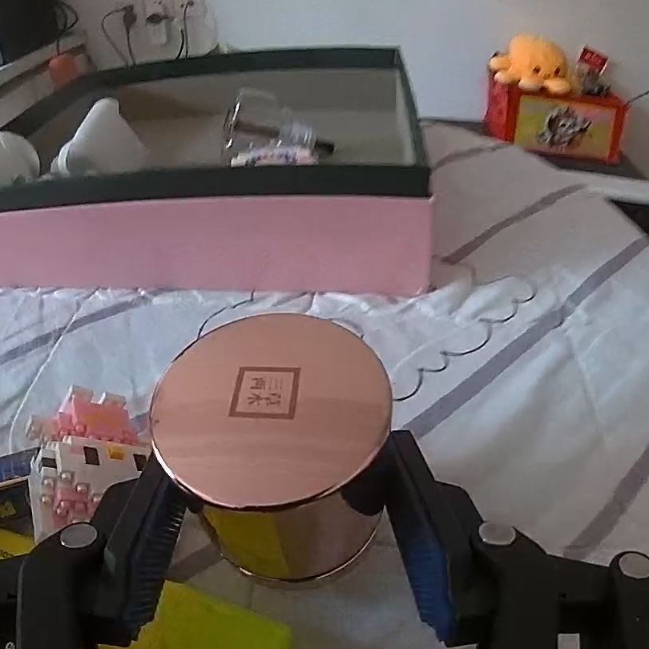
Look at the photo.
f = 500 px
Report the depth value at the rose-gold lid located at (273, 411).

9.5 cm.

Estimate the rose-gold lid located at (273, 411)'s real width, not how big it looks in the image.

4.8 cm.

